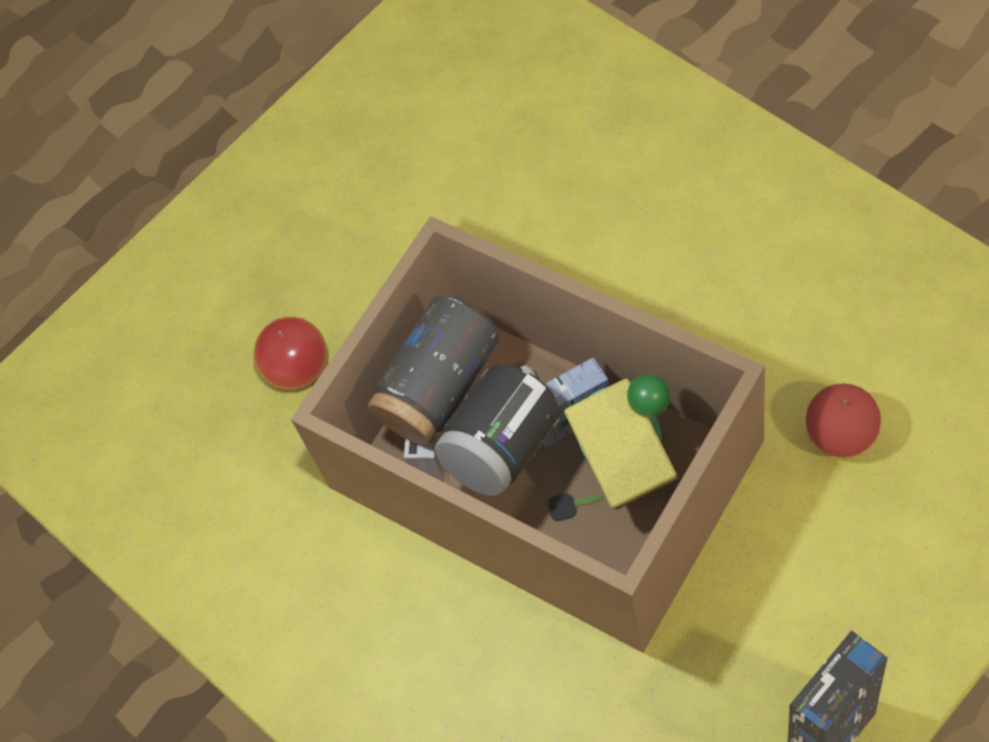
In this image, which is closer: the box seen at (839,695) or the key seen at (568,505)?
Answer:
the box
Give me the range from the camera to the ball seen at (648,395). No need to be exact.
Answer:
1.6 m
Depth to the jar seen at (497,429), please. No need to be exact.
Answer:
1.6 m
How do the point at (48,240) and the point at (301,700) compare, which is closer to the camera?
Answer:
the point at (301,700)
What's the range from the camera to the point at (638,289)? No need to be exact.
Answer:
1.9 m
What depth does the camera see the point at (752,405) at? No need to be exact.
Answer:
1.6 m
